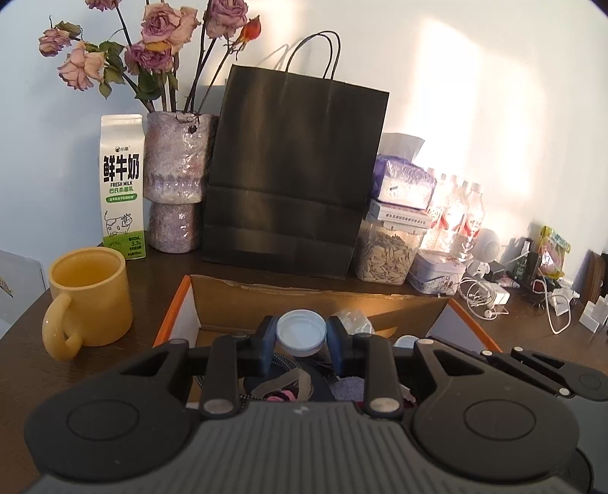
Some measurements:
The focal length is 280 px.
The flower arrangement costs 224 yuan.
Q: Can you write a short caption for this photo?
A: A black gripper holds a white lid above an open box on a dark table, with flowers and a black bag behind it.
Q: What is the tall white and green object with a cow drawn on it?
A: It is a carton of fresh milk.
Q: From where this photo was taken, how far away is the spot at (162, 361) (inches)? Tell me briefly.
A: 3.3 inches or so.
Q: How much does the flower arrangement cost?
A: The flower arrangement costs 224 yuan.
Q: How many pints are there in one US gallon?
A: There are 8 pints in one US gallon.
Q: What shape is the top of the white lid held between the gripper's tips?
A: Round, like a disc
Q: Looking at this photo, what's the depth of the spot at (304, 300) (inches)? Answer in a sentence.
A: It's 12.1 inches away.
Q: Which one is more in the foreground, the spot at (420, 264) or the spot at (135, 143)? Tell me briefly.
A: The spot at (135, 143), by the look of it.
